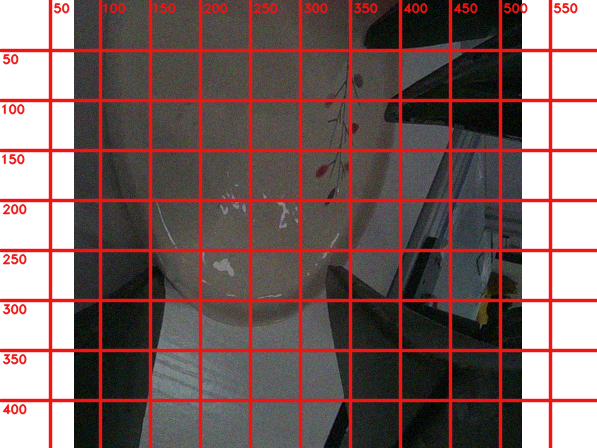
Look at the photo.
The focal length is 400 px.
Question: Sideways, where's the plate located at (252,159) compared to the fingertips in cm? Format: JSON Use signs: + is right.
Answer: {"right_cm": 0.4}

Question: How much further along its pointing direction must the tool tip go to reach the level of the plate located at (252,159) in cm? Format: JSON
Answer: {"estimate_cm": 4.9}

